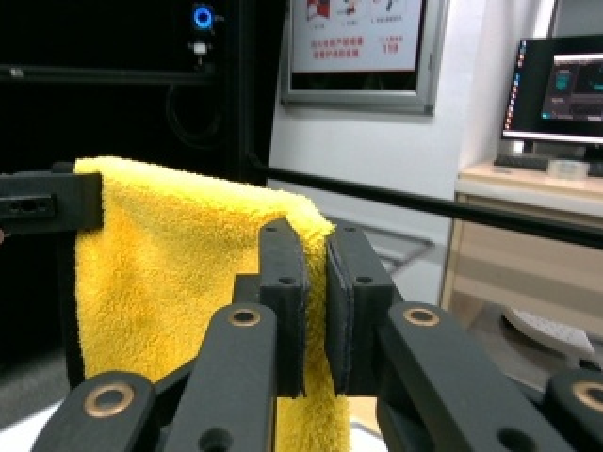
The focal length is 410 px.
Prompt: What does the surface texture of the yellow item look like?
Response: soft and fuzzy

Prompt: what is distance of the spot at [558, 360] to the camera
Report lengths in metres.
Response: 1.63

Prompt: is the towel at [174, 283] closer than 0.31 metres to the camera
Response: Yes.

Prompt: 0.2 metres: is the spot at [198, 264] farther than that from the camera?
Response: No.

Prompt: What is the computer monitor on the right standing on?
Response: a light wood-topped desk

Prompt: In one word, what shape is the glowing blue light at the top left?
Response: round

